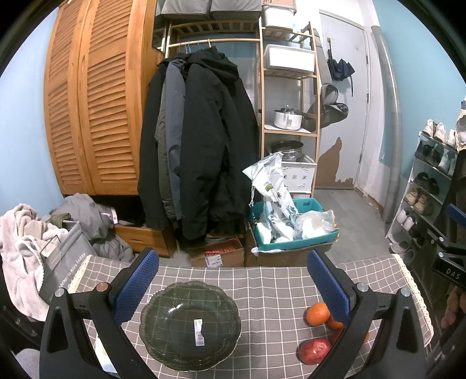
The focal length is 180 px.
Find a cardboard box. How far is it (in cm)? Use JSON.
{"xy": [233, 258], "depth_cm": 83.6}
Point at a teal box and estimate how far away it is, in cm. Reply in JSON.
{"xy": [305, 205], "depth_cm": 86.1}
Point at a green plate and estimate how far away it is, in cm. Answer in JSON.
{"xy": [167, 334], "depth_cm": 31.3}
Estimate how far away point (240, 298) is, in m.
0.405
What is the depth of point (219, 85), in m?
0.574
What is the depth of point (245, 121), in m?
0.749
